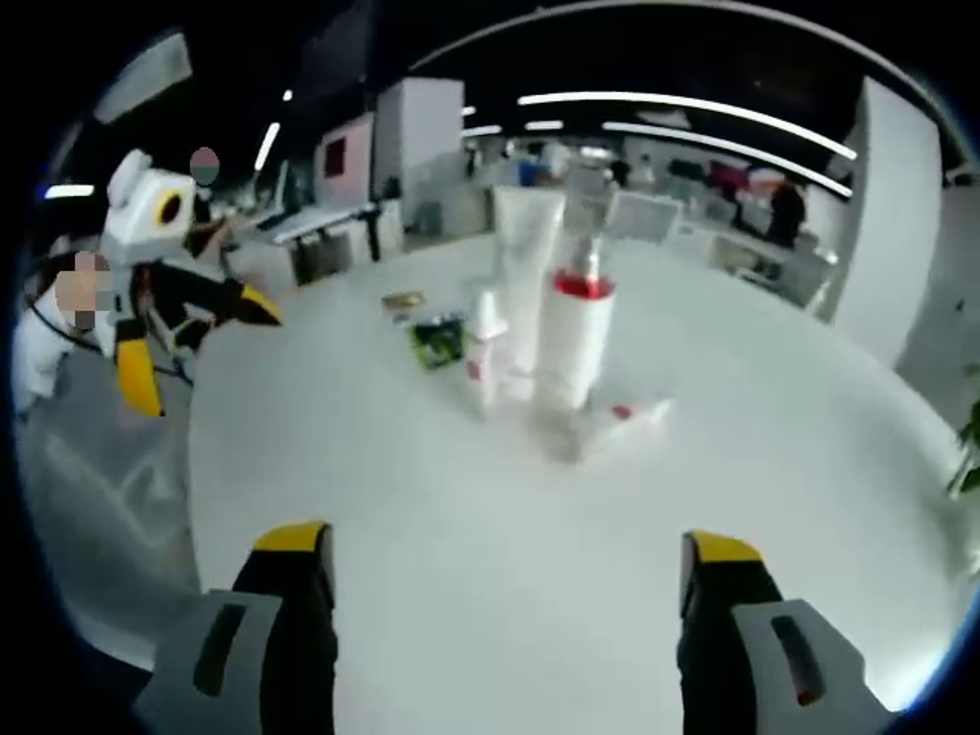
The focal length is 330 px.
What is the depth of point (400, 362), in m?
0.357
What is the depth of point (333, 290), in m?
0.562
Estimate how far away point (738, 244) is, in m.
1.729
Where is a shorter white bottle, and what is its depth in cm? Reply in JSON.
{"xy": [484, 356], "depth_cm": 24.4}
